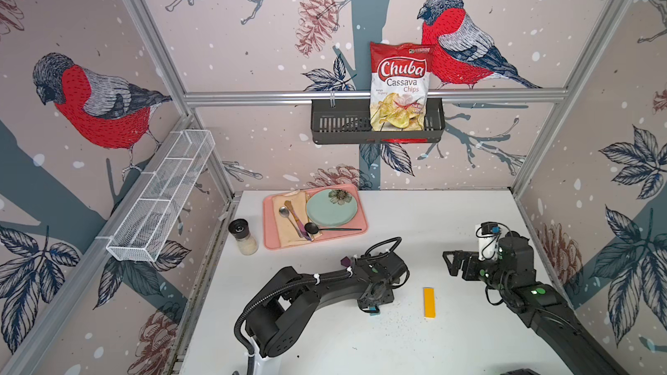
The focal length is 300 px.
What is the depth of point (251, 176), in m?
1.219
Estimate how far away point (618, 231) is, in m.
0.795
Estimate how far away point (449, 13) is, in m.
0.804
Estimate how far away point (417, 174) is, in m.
1.219
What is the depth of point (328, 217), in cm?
112.4
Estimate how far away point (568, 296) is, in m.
0.984
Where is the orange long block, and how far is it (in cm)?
(430, 296), 94.2 cm
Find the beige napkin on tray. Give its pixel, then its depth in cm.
(290, 236), 107.7 cm
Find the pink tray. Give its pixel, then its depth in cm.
(359, 223), 112.2 cm
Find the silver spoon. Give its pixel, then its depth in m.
(283, 211), 1.145 m
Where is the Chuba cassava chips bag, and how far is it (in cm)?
(400, 71), 83.9 cm
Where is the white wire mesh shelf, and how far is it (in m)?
(139, 234), 0.709 m
